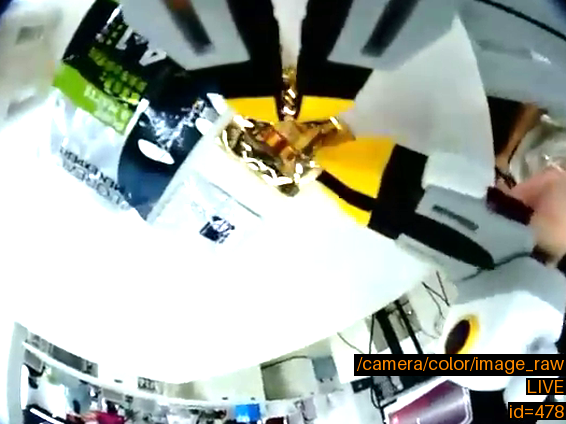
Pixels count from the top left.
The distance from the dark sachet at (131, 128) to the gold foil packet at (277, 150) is 95 millimeters.
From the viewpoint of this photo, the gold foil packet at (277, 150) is 137 millimeters away.
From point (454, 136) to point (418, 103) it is 59 millimeters.
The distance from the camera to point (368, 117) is 135 millimeters.
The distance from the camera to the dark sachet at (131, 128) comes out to 109 millimeters.
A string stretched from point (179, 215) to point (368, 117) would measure 154 millimeters.
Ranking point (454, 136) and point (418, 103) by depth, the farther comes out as point (454, 136).
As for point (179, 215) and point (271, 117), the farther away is point (179, 215).
